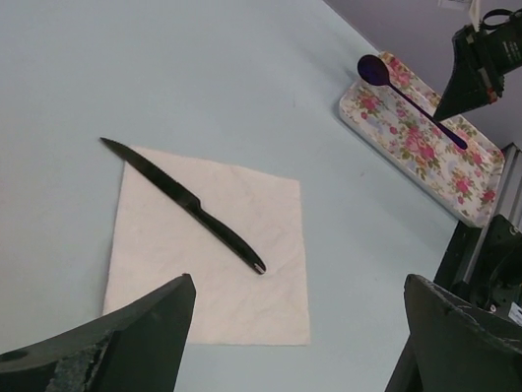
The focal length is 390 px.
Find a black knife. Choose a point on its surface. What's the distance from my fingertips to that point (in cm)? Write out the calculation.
Where the fingertips would meet: pixel (297, 285), depth ≈ 14.9 cm
Black knife: pixel (155, 174), depth ≈ 40.2 cm
Forward = object depth − fingertip depth = 40.2 − 14.9 = 25.3 cm
Right of the fingertips ≈ -15.2 cm
Down from the fingertips ≈ -8.5 cm
Distance = √(forward² + right² + down²) = √(25.3² + (-15.2)² + (-8.5)²) = 30.7 cm
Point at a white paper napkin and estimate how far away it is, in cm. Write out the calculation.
Location: (244, 307)
Opposite edges: (114, 238), (304, 264)
Size in pixels = √((304 − 114)² + (264 − 238)²) = 192 px
Real size ≈ 19.8 cm
Distance from the camera = focal length × real size / size in pixels = 390 × 19.8 / 192 = 40.2 cm
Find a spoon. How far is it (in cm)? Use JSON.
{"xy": [371, 68], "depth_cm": 63.3}
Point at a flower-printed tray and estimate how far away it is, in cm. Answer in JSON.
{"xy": [461, 177], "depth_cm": 63.4}
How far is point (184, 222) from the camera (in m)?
0.398
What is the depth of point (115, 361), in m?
0.088
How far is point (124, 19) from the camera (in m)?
0.471
